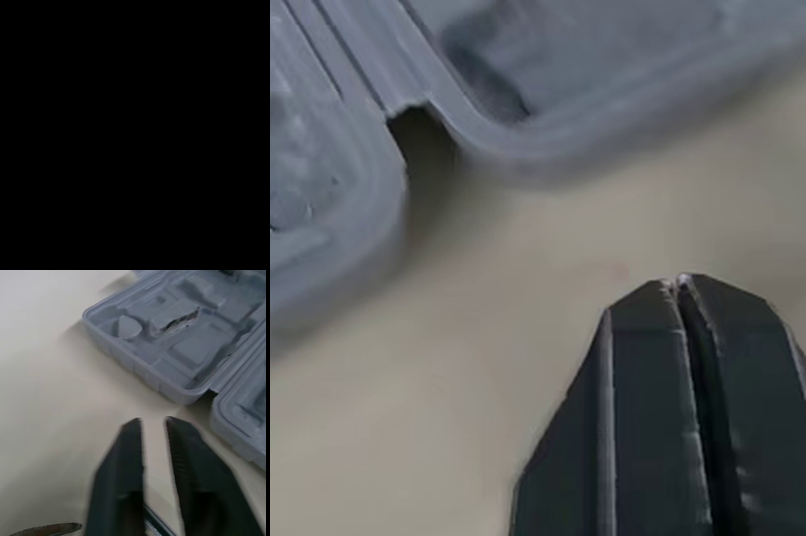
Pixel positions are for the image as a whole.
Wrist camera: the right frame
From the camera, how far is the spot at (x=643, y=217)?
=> 13.9 centimetres
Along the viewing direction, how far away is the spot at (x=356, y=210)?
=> 11.5 centimetres
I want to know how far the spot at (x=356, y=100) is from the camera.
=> 12.3 centimetres
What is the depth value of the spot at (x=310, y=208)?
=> 12.8 centimetres
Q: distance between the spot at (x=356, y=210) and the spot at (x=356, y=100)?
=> 1.9 centimetres
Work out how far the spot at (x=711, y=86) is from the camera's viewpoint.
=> 12.5 centimetres
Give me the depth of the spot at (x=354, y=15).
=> 12.8 centimetres
